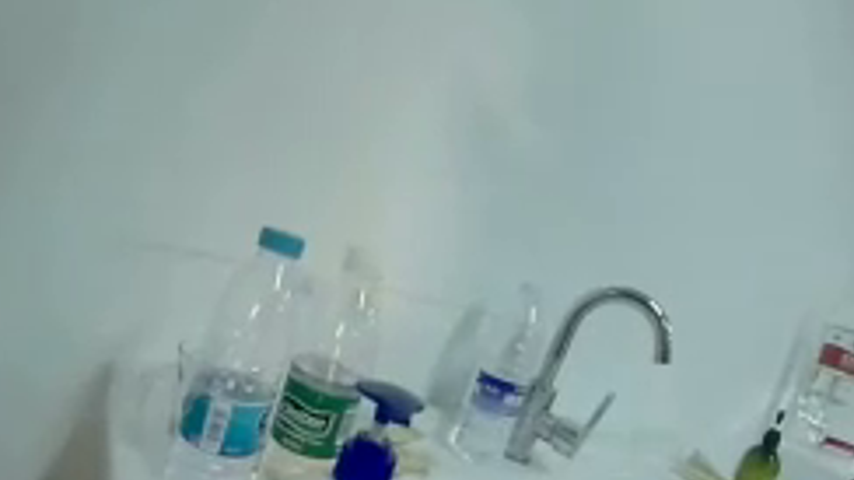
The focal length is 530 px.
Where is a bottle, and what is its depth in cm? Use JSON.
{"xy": [236, 373], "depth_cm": 35.9}
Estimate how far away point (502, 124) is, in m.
0.610
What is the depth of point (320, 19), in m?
0.485
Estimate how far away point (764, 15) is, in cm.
80.7
